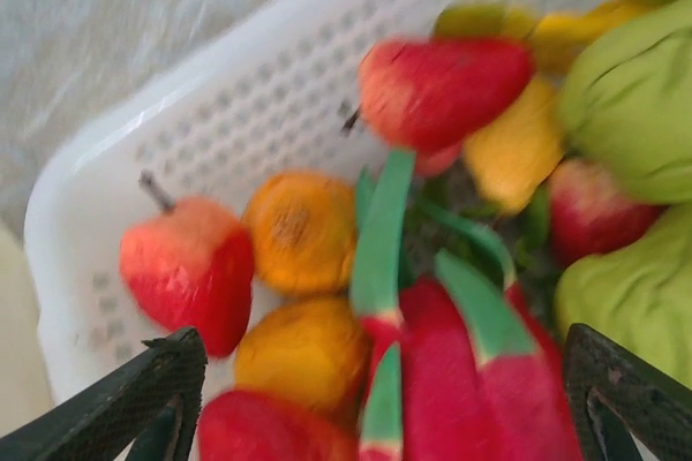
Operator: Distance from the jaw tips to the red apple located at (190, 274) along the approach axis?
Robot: 7.3 cm
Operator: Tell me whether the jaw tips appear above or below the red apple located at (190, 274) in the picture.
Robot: below
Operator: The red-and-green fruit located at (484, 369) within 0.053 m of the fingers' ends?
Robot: no
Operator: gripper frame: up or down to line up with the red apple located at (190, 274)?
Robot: down
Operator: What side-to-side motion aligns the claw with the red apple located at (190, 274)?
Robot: 7.5 cm left
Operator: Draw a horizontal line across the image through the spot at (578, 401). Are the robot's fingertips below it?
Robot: no
